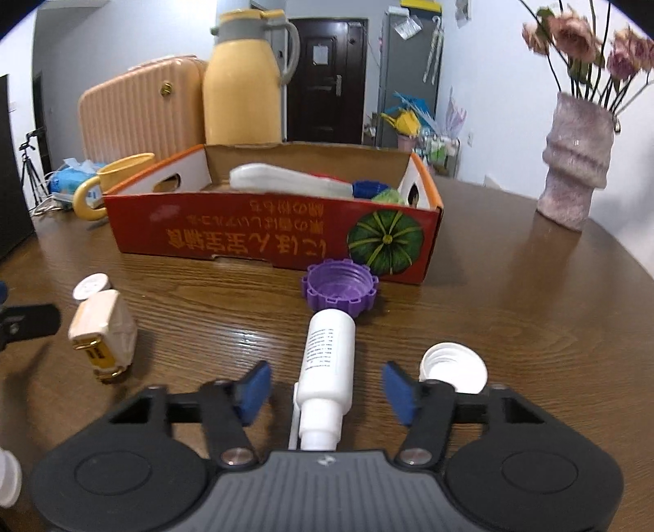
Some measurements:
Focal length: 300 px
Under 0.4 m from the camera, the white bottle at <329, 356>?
Yes
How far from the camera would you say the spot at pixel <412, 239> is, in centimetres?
22.3 cm.
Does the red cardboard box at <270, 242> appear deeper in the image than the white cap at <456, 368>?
Yes
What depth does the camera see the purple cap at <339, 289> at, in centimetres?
It's roughly 22.4 cm from the lens.
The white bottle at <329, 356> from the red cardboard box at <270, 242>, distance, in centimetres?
Looks like 12.8 cm.
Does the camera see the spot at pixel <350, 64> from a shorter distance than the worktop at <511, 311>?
No
